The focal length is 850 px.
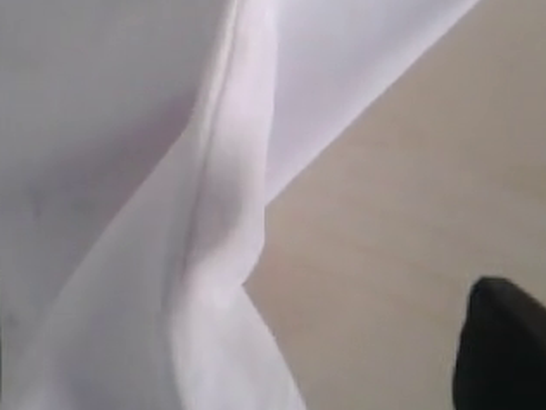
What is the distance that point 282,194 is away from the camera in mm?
192

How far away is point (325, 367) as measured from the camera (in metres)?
0.210

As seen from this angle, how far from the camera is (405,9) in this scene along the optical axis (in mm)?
165

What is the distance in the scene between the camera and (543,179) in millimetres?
173

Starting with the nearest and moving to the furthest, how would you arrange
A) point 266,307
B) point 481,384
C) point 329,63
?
1. point 481,384
2. point 329,63
3. point 266,307

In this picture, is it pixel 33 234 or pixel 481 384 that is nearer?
pixel 481 384

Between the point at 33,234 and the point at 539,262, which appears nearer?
the point at 539,262

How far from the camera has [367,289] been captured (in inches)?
7.74

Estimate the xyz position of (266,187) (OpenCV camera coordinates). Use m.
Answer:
(-0.001, -0.004, 0.191)

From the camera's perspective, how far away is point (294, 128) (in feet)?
0.602

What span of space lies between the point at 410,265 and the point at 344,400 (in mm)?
42

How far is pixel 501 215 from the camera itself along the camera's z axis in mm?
179

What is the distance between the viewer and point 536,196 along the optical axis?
17.5cm

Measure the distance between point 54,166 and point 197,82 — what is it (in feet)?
0.152

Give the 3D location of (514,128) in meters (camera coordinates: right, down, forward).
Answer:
(0.047, -0.015, 0.170)

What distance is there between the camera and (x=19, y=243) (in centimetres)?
22.1

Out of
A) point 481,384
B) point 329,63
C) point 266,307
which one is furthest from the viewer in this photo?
point 266,307

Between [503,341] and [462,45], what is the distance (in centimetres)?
7.5

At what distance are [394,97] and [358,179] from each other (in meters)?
0.021

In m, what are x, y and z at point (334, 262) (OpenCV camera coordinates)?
(0.014, 0.013, 0.196)

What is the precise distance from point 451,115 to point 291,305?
61 mm

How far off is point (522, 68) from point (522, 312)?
7.0cm
